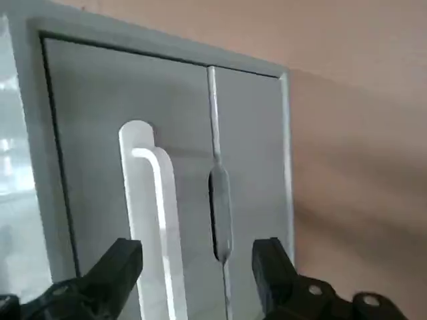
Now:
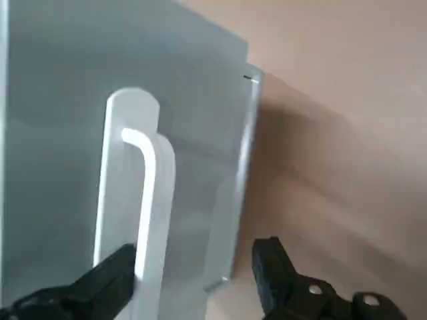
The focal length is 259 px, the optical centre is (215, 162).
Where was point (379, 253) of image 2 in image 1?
out of view
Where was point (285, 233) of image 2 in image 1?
[347, 220]
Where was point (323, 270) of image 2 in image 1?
[400, 249]
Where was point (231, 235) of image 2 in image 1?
[289, 235]
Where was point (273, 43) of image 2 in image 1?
[292, 38]
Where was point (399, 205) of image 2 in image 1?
out of view
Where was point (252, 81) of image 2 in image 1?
[280, 79]
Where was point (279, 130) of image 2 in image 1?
[318, 121]
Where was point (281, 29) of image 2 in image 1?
[298, 23]
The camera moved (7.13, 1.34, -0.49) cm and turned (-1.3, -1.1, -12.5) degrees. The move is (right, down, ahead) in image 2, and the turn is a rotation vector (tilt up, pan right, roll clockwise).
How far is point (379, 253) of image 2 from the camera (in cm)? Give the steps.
In image 1: out of view, so can't triangulate
Estimated depth ≈ 27.7 cm
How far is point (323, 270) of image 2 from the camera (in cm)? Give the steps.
In image 1: (400, 249)
Lens distortion: small
With the camera's turn undone = (400, 249) rotated by (1.3, 1.1, 12.5) degrees = (383, 282)
Parallax in x = 383 − 323 = 60 px
Pixels from centre = 383 − 215 = 168 px
Depth = (focal length × move right − pixels from centre × move ahead) / parallax = (259 × 7.13 − 168 × (-0.49)) / 60 = (1846.67 − (-82.32)) / 60 = 1928.99 / 60 = 32.1 cm
